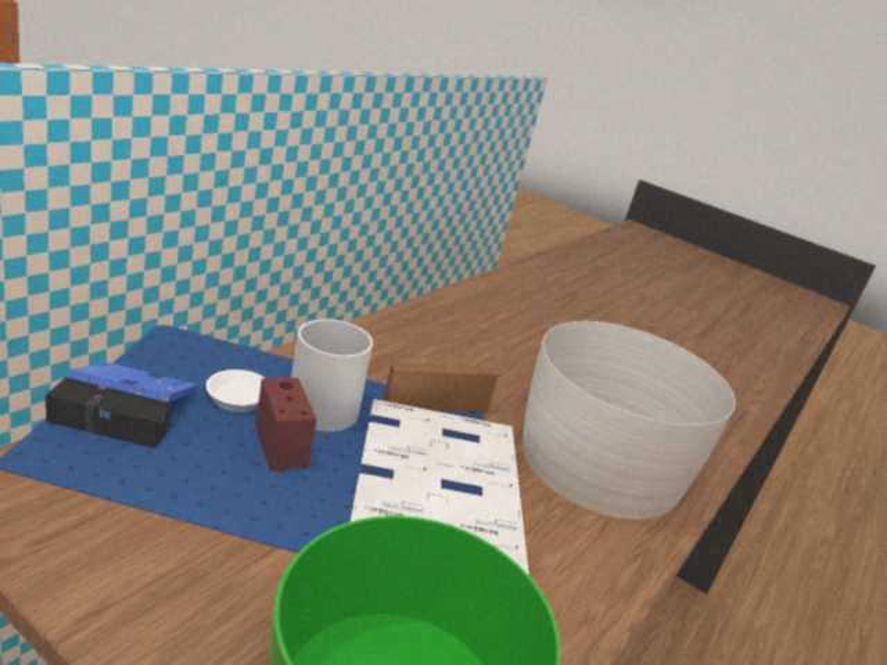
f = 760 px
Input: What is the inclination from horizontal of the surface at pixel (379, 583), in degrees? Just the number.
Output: 80
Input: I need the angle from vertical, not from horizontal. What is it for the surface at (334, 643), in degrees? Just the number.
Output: 90
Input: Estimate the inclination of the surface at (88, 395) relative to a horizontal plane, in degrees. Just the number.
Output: 0
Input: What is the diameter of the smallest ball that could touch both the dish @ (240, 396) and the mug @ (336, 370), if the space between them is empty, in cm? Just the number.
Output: 1.9
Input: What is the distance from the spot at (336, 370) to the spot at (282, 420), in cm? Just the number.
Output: 9.6
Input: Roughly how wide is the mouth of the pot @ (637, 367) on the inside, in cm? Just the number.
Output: 22.1
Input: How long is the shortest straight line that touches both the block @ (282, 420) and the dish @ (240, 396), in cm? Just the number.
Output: 2.2
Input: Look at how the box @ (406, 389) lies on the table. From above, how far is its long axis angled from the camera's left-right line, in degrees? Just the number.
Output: 16
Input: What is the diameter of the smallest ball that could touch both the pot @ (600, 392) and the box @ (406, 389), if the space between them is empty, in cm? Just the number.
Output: 4.6
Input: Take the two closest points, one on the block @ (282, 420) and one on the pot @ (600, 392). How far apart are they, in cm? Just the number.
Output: 25.0
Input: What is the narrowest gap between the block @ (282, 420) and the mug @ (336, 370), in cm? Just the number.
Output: 0.8
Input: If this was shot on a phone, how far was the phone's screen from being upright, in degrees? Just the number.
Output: 26
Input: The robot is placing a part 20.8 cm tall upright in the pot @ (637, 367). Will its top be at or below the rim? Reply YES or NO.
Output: NO
